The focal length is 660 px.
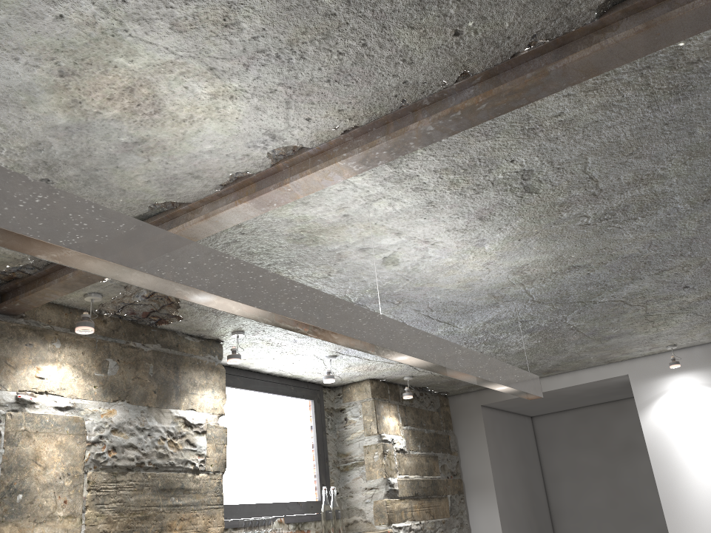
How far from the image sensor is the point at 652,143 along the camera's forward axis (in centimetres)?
208

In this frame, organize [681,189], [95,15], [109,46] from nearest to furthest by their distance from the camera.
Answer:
[95,15] → [109,46] → [681,189]

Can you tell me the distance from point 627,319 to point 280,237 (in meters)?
2.62

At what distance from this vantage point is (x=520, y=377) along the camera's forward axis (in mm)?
3122

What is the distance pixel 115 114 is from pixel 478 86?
0.94 m

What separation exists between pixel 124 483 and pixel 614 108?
98.1 inches

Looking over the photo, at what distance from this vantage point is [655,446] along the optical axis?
5.04m

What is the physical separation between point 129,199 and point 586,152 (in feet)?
4.83

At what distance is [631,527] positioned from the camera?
6196mm

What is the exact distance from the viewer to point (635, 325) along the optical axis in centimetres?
429

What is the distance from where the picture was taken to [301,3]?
1389mm

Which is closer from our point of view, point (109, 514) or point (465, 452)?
point (109, 514)

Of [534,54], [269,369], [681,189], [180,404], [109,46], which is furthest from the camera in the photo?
[269,369]

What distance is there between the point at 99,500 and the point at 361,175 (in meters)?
1.83

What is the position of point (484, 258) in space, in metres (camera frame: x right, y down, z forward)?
(0.57, -0.04, 2.88)

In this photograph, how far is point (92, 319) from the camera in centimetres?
302

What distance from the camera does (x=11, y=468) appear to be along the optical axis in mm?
2520

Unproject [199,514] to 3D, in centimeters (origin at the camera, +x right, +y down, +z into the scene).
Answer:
(-76, 122, 322)

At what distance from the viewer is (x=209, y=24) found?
1422mm

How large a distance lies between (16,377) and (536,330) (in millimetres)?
2917

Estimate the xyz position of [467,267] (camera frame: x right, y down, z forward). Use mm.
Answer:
(506, 3, 2965)

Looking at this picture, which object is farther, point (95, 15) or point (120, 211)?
point (120, 211)

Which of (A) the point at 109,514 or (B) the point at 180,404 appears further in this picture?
(B) the point at 180,404
